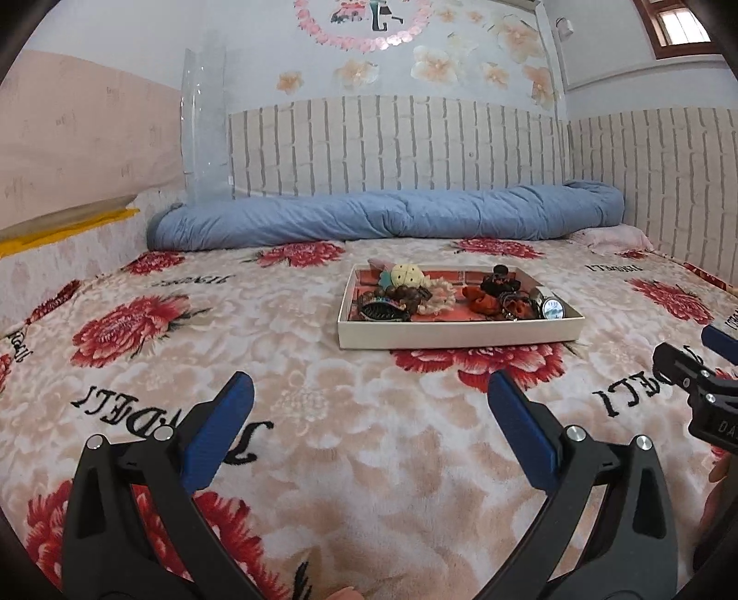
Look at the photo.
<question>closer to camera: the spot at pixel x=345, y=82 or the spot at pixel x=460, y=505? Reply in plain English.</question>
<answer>Going with the spot at pixel x=460, y=505.</answer>
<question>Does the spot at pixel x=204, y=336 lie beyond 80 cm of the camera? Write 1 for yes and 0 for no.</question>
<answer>0</answer>
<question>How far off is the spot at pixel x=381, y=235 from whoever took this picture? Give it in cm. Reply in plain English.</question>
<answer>About 92.5 cm.</answer>
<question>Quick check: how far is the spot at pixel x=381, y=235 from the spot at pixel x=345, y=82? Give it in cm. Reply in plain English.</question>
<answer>My estimate is 84.3 cm.</answer>
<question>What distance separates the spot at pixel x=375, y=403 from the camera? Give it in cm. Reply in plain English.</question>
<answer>24.8 cm, roughly.</answer>
